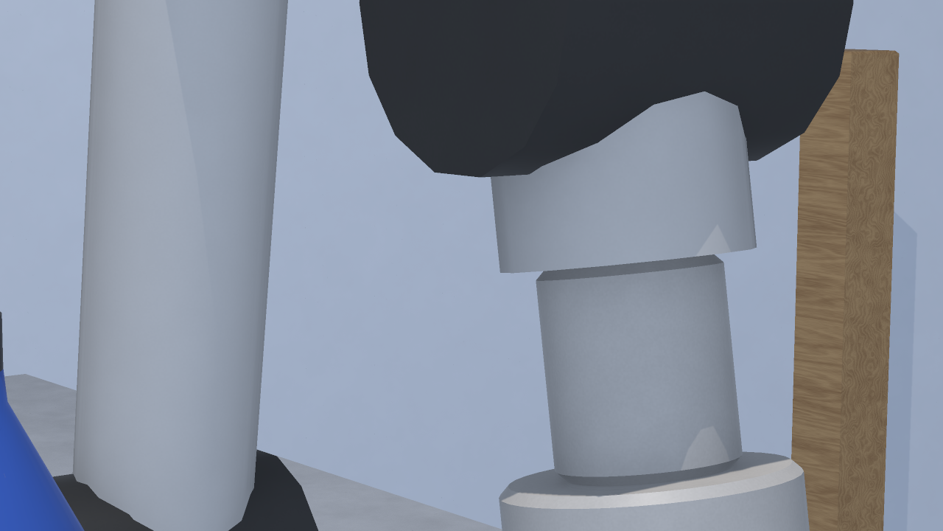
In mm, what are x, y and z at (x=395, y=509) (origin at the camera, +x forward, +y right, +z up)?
(1603, -60, -192)

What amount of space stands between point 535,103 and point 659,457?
10.0 cm

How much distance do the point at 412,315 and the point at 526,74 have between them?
96.92 inches

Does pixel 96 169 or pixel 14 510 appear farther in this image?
pixel 96 169

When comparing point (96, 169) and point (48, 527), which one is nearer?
point (48, 527)

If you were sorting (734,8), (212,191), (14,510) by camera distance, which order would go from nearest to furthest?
(734,8)
(14,510)
(212,191)

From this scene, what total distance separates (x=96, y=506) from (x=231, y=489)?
0.051 m

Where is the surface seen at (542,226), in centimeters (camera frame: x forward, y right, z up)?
(52.9, 1.8, 1.0)

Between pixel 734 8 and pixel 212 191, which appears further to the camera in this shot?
pixel 212 191

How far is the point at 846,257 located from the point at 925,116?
487mm

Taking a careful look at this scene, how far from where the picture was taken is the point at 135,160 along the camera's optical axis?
0.729m

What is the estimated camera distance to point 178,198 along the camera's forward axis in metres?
0.730

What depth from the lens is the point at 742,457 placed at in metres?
0.568

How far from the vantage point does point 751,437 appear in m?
3.139

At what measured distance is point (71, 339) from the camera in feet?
9.267

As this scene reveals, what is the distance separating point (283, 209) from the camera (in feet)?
9.468

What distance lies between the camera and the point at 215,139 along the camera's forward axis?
728 millimetres

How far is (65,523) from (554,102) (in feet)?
0.643

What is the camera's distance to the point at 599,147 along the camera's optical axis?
0.520 m

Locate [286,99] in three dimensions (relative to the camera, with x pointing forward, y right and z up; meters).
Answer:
(2.867, -0.260, 0.233)

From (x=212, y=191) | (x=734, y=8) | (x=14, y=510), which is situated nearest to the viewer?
(x=734, y=8)

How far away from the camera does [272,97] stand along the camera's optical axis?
2.440 feet

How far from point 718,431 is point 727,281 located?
2577 millimetres
